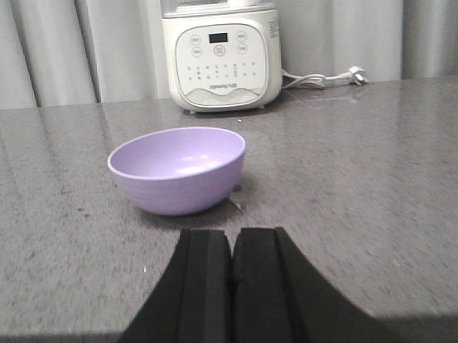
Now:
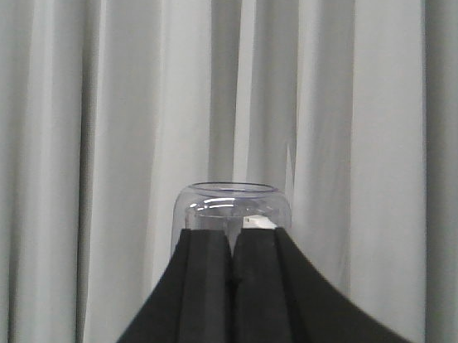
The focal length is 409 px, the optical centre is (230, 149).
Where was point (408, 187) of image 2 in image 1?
out of view
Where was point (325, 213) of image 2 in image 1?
out of view
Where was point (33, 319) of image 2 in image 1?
[49, 63]
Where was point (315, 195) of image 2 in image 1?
out of view
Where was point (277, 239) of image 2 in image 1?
on the gripper
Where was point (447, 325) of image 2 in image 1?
[429, 22]
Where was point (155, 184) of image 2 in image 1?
out of view
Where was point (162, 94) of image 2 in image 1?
out of view
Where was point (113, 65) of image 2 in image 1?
out of view
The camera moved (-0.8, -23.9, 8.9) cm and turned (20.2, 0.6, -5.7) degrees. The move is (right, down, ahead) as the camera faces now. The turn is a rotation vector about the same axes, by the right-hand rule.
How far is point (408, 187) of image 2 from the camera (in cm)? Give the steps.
In image 1: out of view, so can't triangulate
Depth by eye ≈ 75.9 cm
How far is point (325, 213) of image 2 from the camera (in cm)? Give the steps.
In image 1: out of view, so can't triangulate
Depth by eye ≈ 78.2 cm
